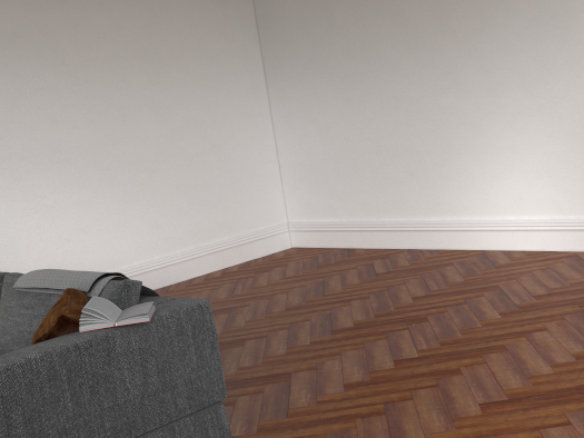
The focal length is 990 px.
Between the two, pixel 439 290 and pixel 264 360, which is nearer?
pixel 264 360

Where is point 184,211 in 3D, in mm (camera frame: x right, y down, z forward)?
(-928, -63, 8511)

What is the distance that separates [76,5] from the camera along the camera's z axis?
7.81 meters

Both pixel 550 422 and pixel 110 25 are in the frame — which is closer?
pixel 550 422

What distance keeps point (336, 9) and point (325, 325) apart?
3.32 meters

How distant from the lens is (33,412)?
3648mm

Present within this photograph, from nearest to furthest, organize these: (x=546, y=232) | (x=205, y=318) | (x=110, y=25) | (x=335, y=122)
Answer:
(x=205, y=318) < (x=546, y=232) < (x=110, y=25) < (x=335, y=122)

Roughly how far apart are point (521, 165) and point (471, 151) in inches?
18.1

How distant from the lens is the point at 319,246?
9.06 metres

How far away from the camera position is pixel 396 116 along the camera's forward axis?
8121mm

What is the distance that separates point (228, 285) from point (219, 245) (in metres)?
0.88

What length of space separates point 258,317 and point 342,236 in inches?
92.9

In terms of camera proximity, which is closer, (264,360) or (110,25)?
(264,360)

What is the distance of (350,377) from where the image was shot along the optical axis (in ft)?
16.3

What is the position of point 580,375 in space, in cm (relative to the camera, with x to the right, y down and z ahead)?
(130, 71, 444)

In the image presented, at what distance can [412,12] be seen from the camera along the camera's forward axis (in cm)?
779

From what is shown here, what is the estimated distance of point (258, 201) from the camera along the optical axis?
358 inches

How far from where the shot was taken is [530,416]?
4.04 metres

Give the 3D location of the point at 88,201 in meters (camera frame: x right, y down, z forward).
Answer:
(-1.62, -0.14, 7.87)

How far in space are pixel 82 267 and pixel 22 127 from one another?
3.92 feet

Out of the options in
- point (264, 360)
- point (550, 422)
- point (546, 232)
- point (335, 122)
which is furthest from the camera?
point (335, 122)

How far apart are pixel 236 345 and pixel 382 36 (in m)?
3.26

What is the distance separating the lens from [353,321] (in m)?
6.09
